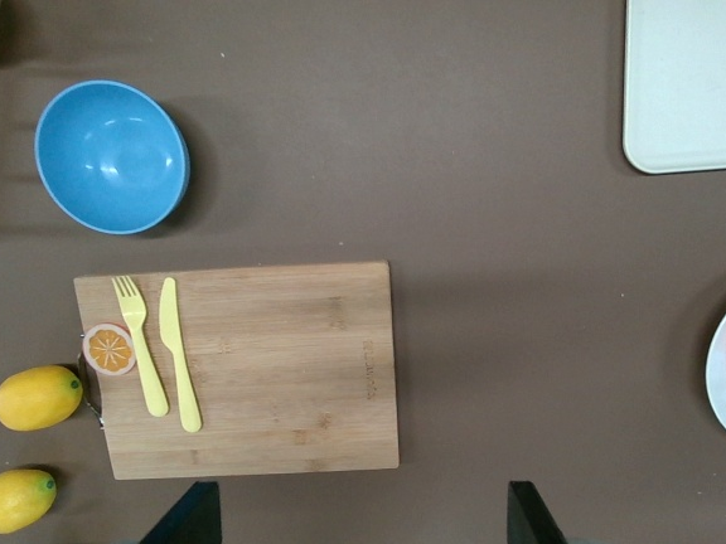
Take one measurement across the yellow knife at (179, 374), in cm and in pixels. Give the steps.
True size ≈ 16.5 cm
Opposite edges: (163, 284), (190, 431)
Apparent size = √((190 - 163)² + (431 - 284)²) = 149 px
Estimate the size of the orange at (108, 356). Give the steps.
True size ≈ 5.6 cm
Opposite edges: (108, 324), (108, 374)
Apparent size = 374 - 324 = 50 px
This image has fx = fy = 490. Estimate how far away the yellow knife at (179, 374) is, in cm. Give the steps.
Depth = focal length × true size / apparent size = 490 × 16.5 / 149 = 54.3 cm
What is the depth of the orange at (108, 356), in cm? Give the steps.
Depth = focal length × true size / apparent size = 490 × 5.6 / 50 = 54.9 cm
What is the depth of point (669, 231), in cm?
51.1
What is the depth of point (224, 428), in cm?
54.6
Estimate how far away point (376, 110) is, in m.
0.484
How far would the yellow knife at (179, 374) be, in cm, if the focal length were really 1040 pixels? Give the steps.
Depth = focal length × true size / apparent size = 1040 × 16.5 / 149 = 115.2 cm
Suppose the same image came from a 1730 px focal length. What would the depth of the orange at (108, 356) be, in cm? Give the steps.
Depth = focal length × true size / apparent size = 1730 × 5.6 / 50 = 193.8 cm
